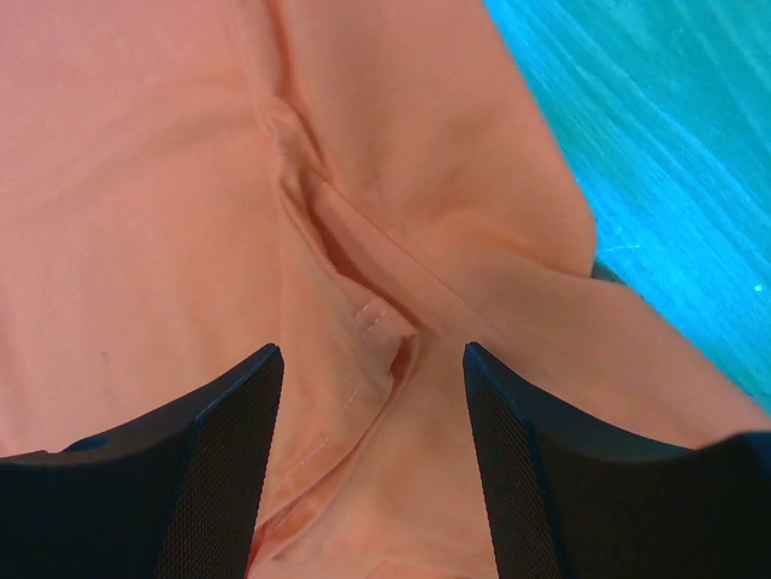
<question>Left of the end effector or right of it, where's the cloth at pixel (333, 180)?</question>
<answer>Left.</answer>
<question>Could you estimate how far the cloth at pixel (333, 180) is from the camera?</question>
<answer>16.8cm.</answer>
